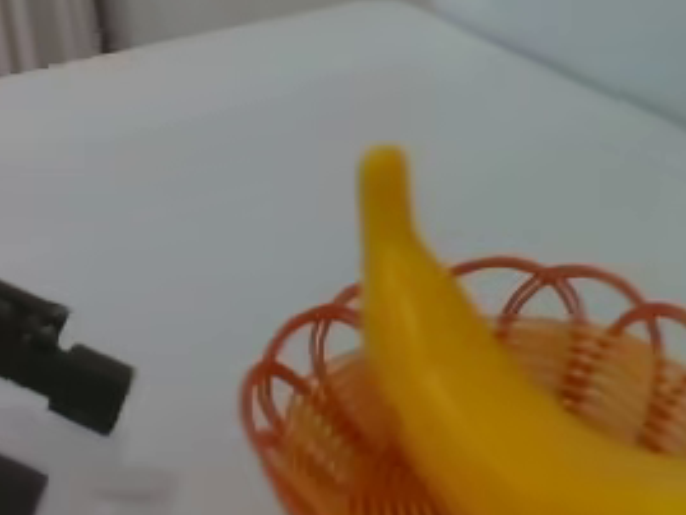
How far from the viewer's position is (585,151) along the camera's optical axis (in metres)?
0.657

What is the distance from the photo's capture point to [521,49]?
0.774 meters

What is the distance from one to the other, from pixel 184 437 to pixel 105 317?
85mm

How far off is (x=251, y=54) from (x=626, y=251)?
28.0 centimetres

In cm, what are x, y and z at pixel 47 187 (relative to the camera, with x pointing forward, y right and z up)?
(64.2, -12.0, 2.9)

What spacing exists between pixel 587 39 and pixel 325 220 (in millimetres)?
194

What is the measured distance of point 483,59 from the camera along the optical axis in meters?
0.766

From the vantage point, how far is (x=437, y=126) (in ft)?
2.264

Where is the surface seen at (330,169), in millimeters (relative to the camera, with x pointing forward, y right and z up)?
(648, -5, 37)

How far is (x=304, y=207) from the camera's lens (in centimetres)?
61.5

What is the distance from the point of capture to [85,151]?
2.225ft

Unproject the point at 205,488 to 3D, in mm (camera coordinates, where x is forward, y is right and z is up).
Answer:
(444, -38, -65)

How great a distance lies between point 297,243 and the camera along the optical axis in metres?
0.588

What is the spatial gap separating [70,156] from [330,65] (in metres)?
0.153

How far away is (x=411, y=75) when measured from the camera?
746 mm

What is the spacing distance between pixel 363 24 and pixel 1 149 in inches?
8.73

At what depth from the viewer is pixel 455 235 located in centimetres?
59.8

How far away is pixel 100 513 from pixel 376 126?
0.977 feet
